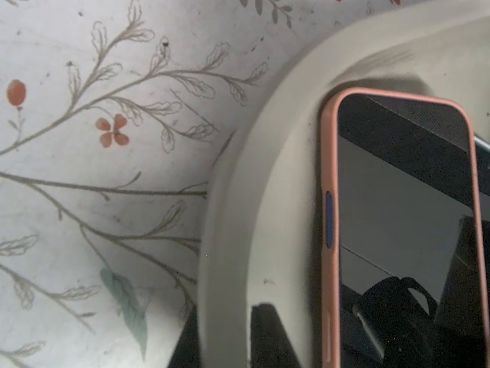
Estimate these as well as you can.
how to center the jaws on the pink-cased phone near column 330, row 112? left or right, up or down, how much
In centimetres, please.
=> right: 4.1, up: 3.8
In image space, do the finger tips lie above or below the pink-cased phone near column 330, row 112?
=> Below.
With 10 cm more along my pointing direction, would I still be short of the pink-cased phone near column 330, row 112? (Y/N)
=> N.
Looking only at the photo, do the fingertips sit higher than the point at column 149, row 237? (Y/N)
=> N.
